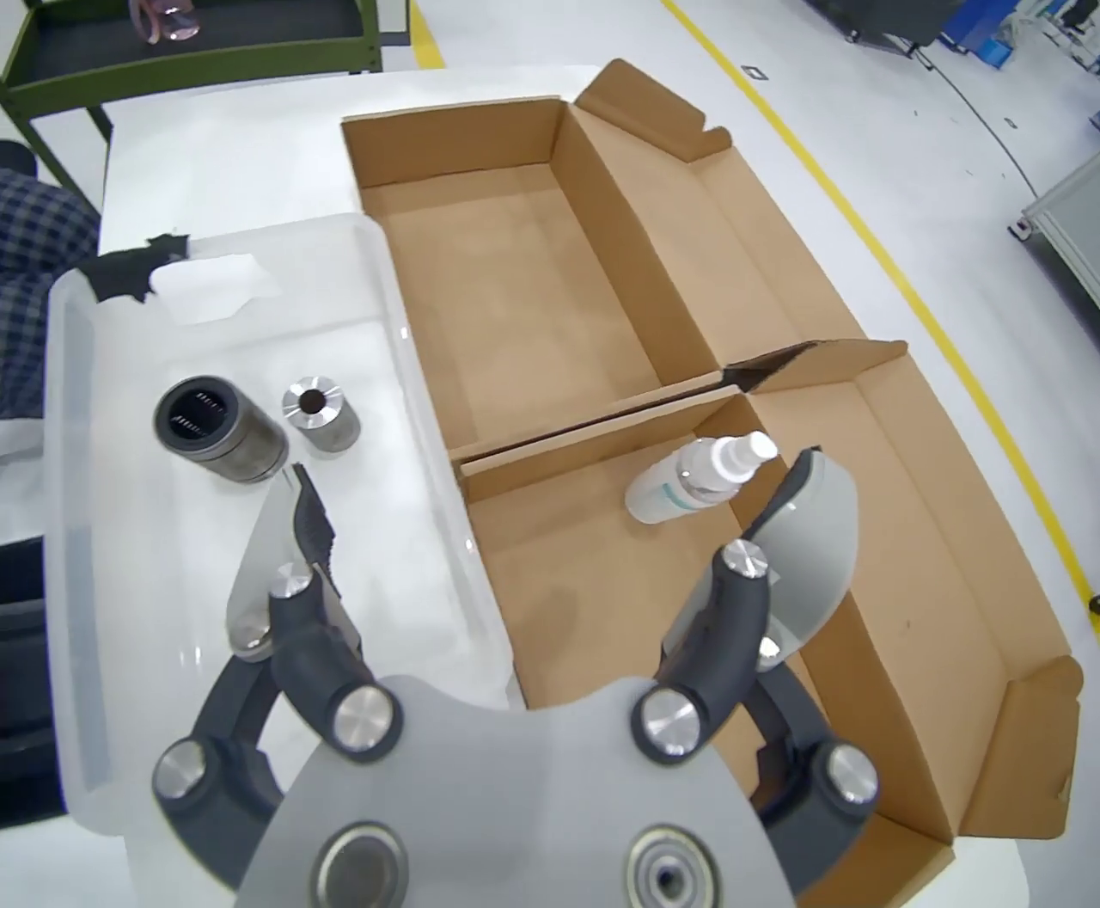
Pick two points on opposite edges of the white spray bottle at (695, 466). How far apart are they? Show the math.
Actual size: about 4.0 cm
Opposite edges: (685, 444), (715, 506)
Size in the image = sqrt((715 - 685)^2 + (506 - 444)^2) = 69 px
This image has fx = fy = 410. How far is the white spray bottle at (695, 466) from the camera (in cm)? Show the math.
Distance = focal length * actual size / size in the image = 410 * 4.0 / 69 = 23.8 cm
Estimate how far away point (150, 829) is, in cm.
21.7
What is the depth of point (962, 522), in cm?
35.1
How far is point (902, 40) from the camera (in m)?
2.476
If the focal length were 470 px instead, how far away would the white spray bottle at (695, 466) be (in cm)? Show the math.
Distance = focal length * actual size / size in the image = 470 * 4.0 / 69 = 27.2 cm
